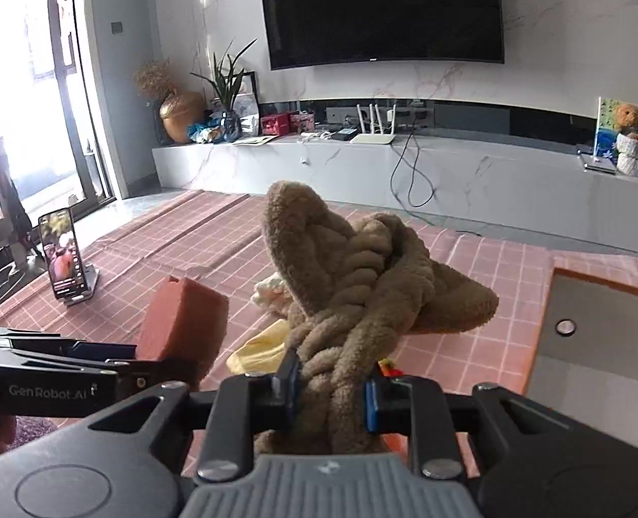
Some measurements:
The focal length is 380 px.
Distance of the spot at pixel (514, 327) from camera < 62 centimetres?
yes
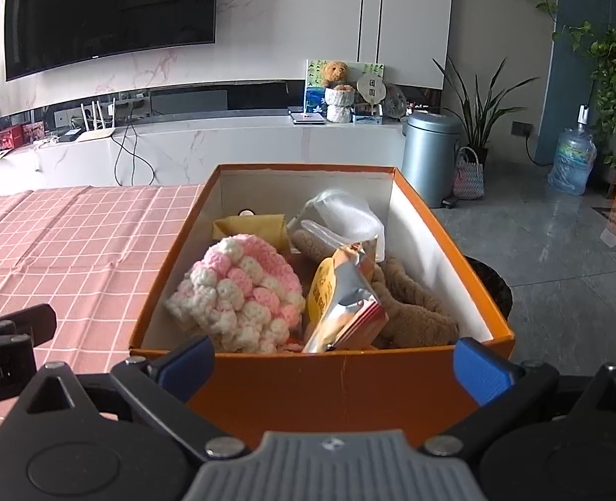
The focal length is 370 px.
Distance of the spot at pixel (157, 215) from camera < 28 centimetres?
no
